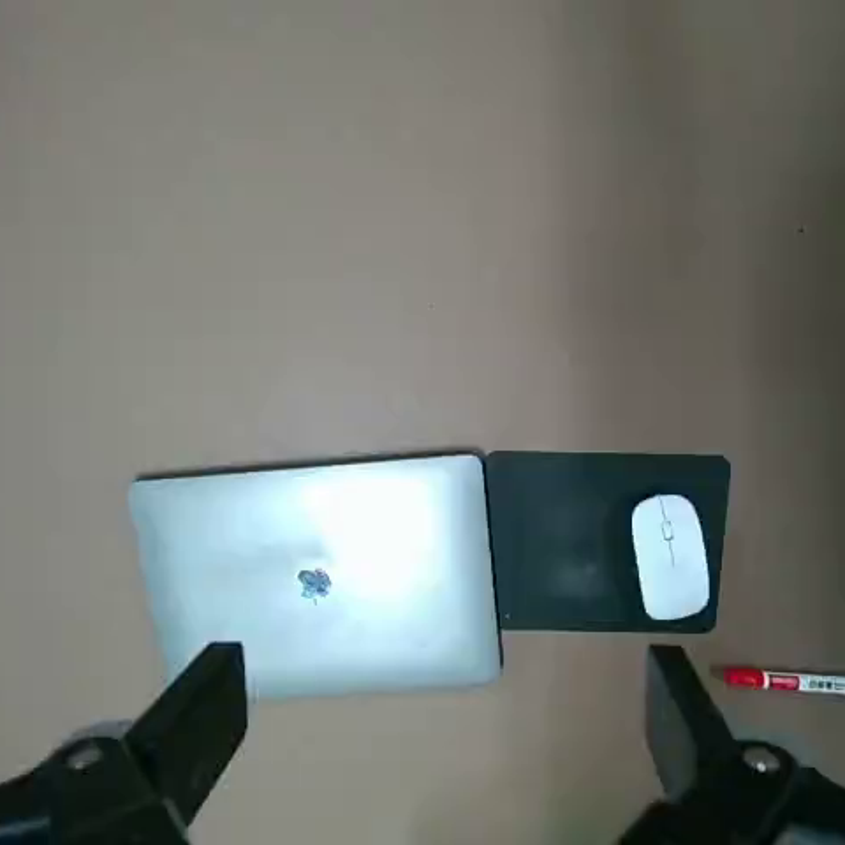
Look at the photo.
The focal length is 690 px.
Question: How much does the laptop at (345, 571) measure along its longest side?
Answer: 30.4 cm.

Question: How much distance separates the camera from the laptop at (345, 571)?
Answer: 59.6 cm.

